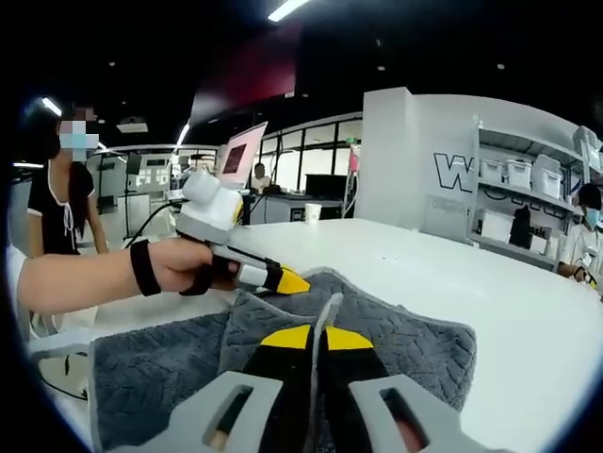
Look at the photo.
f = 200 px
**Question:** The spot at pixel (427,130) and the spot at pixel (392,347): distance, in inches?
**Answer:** Around 114.4 in.

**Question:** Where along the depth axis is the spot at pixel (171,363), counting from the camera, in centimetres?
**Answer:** Around 10.9 cm.

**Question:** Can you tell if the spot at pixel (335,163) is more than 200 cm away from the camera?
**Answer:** Yes.

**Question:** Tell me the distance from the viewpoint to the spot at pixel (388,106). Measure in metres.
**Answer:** Around 2.201 m.

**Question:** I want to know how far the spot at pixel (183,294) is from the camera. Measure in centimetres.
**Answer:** Around 19.7 cm.

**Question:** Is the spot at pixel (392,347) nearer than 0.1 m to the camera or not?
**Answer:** No.

